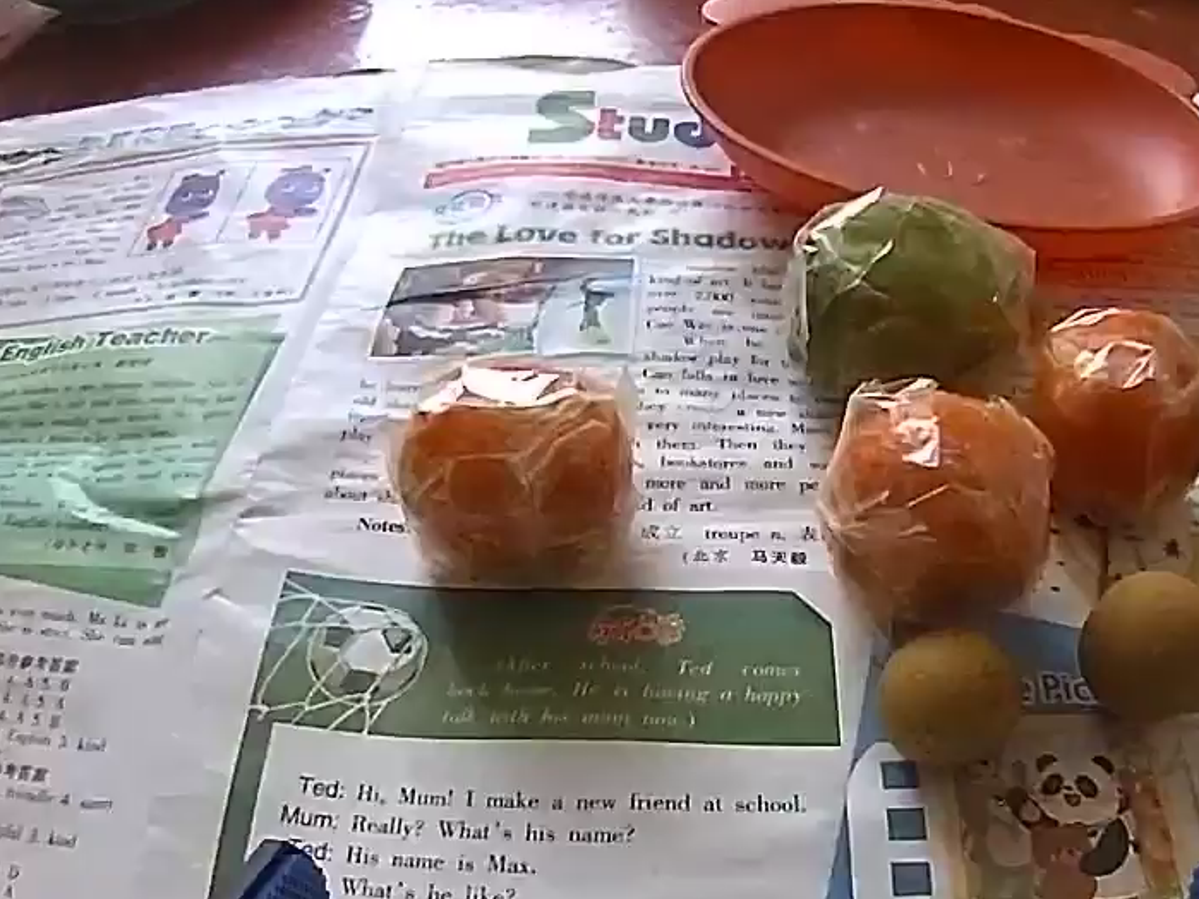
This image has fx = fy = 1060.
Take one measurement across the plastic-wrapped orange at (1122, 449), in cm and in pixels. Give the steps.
Real size: about 4.3 cm
Opposite edges: (1116, 307), (1126, 527)
Size in the image = sqrt((1126 - 1116)^2 + (527 - 307)^2) = 220 px
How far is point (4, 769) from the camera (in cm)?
15.9
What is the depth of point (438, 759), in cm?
17.0
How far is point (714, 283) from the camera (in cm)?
24.6
